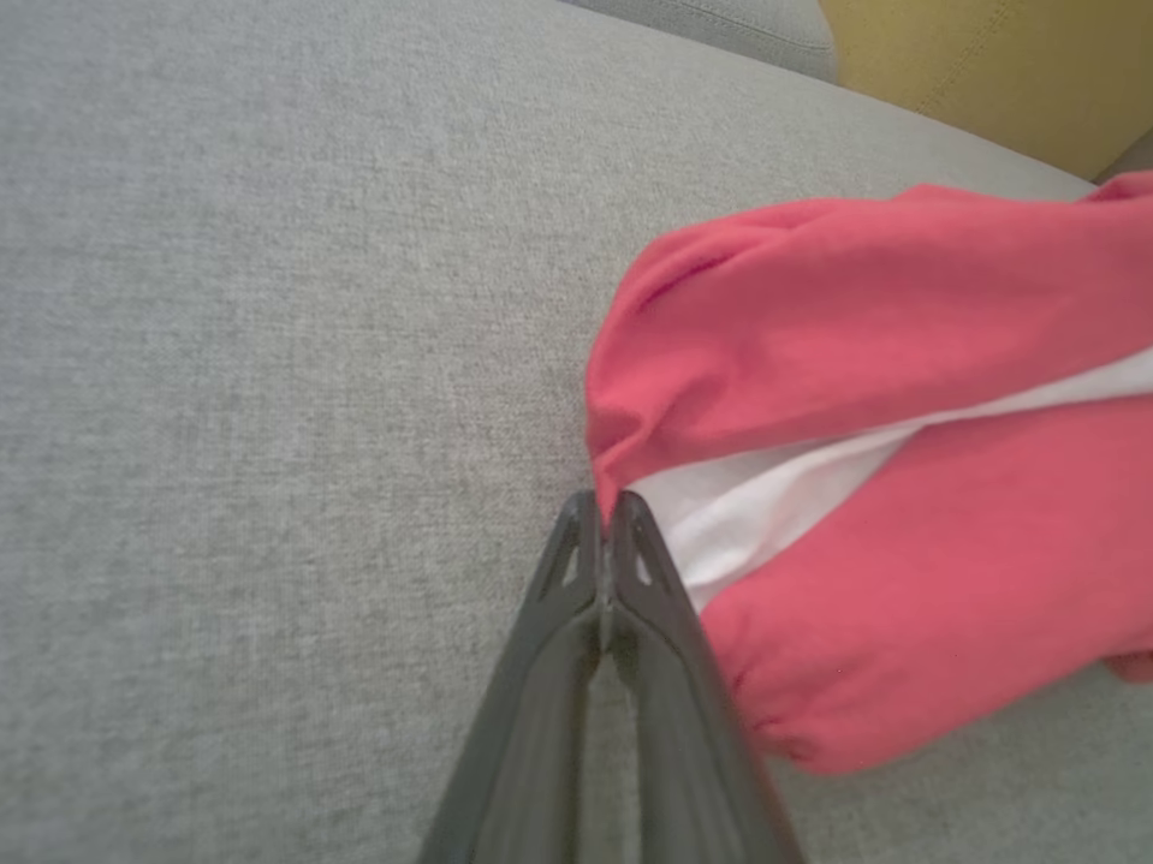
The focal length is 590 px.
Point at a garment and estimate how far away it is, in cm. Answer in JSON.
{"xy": [941, 388], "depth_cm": 9.3}
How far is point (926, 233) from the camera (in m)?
0.087
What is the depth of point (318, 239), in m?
0.128
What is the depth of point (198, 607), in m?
0.088
